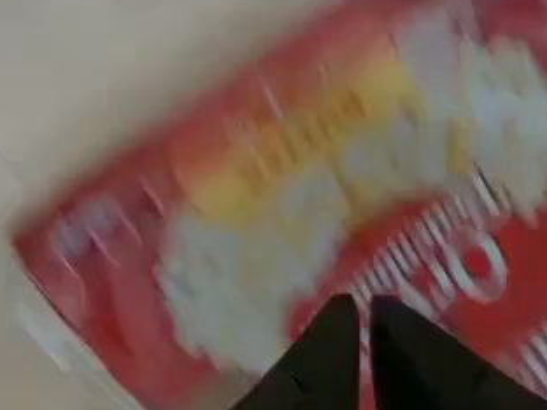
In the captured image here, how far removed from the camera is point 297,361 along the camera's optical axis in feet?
0.251

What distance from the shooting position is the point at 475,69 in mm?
145

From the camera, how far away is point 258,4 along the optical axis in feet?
0.492

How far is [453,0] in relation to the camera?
0.465ft

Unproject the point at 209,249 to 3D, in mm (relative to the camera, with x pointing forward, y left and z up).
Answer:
(159, 17, -12)

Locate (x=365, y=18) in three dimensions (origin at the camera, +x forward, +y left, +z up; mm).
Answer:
(142, -23, 47)

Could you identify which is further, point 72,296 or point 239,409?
point 72,296

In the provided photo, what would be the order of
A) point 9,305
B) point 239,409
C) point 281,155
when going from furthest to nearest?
1. point 9,305
2. point 281,155
3. point 239,409

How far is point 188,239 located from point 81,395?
70 mm

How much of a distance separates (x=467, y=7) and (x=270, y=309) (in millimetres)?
96

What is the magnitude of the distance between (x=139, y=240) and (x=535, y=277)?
11.6cm

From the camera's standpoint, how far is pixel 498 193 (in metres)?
0.153

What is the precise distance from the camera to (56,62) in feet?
0.503

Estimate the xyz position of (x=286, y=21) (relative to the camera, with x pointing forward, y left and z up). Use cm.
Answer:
(15.1, -0.4, 4.9)

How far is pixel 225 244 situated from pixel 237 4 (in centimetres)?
6.4

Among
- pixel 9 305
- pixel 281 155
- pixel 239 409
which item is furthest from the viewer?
pixel 9 305

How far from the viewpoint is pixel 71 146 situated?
0.161 meters

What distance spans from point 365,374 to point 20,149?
11.9 cm

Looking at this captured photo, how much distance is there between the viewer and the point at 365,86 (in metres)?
0.145

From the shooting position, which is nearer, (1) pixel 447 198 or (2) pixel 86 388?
(1) pixel 447 198

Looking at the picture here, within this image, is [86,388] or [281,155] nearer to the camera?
[281,155]

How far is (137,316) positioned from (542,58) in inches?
5.21

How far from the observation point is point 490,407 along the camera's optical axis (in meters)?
0.062
